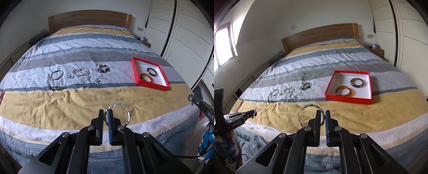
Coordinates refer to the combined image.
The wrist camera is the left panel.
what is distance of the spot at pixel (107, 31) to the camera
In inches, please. 45 inches
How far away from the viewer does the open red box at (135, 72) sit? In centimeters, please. 39 centimeters
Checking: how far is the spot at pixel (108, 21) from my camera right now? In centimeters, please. 131 centimeters
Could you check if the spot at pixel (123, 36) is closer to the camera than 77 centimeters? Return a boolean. False
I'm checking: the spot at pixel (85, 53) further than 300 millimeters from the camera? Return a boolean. True
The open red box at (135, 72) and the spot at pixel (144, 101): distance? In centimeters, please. 16 centimeters
